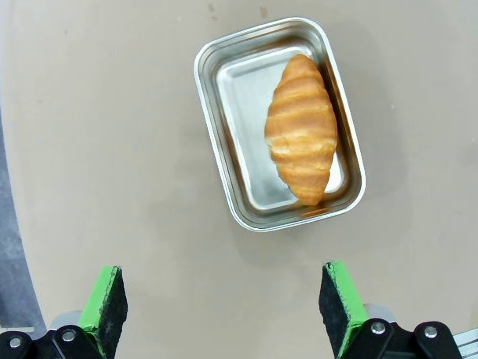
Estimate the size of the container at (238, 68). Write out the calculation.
Physical size ≈ 19.0 cm
Opposite edges: (254, 27), (306, 222)
Size in the image = sqrt((306 - 254)^2 + (222 - 27)^2) = 202 px
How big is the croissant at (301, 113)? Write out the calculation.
Physical size ≈ 14.7 cm
Opposite edges: (301, 55), (301, 203)
Size in the image = 203 - 55 = 148 px
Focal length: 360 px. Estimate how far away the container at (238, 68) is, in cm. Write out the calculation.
Depth = focal length * physical size / size in the image = 360 * 19.0 / 202 = 33.9 cm
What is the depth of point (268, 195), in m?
0.378
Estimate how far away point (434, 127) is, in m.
0.334
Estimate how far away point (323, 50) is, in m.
0.317
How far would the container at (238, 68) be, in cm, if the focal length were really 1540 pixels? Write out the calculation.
Depth = focal length * physical size / size in the image = 1540 * 19.0 / 202 = 144.9 cm
